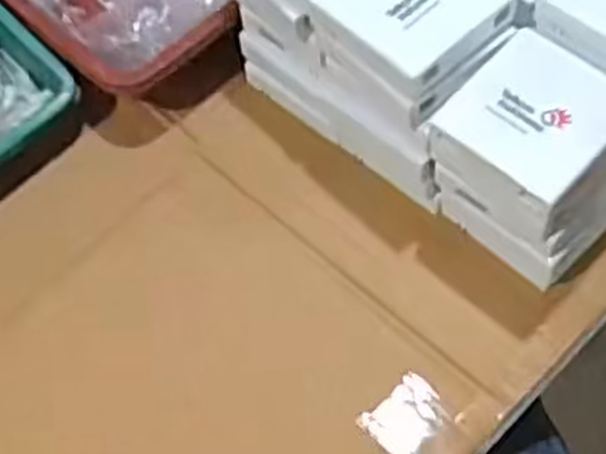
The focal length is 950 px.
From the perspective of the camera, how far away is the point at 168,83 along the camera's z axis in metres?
0.668

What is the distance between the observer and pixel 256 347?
604mm

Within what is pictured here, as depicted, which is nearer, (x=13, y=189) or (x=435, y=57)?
(x=435, y=57)

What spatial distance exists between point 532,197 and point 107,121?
1.008 feet

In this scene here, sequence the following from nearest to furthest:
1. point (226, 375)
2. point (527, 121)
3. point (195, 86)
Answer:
1. point (527, 121)
2. point (226, 375)
3. point (195, 86)

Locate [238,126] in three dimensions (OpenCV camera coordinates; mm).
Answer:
(-44, -68, 660)

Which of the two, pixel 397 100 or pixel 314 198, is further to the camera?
pixel 314 198

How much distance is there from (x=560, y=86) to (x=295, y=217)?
7.64 inches

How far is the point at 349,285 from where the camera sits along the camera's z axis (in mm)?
609

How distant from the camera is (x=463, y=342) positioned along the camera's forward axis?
0.576 meters

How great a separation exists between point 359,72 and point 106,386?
24.8 centimetres

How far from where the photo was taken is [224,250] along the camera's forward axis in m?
0.630

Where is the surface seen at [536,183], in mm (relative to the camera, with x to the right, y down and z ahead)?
(125, -23, 509)

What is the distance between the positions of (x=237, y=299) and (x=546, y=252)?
19.9cm

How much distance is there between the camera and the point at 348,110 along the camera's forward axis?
59.9 cm

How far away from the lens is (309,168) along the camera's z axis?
2.108 feet

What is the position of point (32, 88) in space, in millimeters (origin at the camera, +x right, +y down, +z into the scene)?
(-188, -95, 670)

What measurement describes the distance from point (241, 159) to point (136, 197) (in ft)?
0.246

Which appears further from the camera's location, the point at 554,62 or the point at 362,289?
the point at 362,289

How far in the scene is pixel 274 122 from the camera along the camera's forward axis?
65.9cm

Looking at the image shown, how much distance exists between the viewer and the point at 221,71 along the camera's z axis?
2.194 feet

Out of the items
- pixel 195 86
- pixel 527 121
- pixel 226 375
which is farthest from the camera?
pixel 195 86
